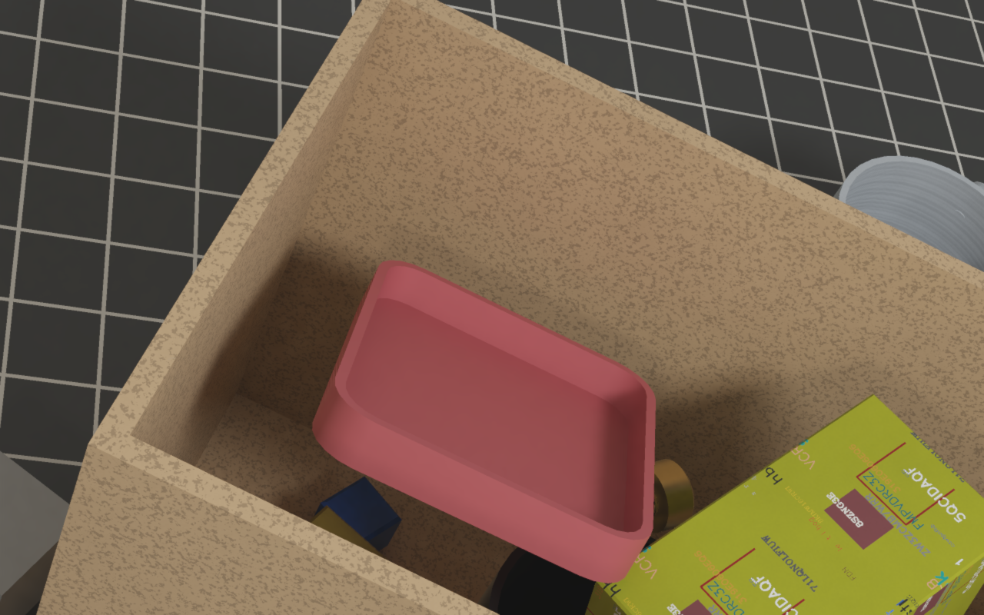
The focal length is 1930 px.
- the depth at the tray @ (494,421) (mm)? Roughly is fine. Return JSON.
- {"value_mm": 577}
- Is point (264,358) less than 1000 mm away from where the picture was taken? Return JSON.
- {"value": true}
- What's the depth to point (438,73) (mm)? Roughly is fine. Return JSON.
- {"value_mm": 603}
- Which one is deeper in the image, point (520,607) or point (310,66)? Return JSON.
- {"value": "point (310,66)"}
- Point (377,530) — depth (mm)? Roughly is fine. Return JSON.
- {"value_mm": 706}
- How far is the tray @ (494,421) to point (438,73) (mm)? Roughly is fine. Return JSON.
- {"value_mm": 112}
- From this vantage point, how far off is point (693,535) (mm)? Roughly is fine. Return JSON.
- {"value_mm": 552}
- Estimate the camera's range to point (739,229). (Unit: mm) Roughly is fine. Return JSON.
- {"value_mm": 609}
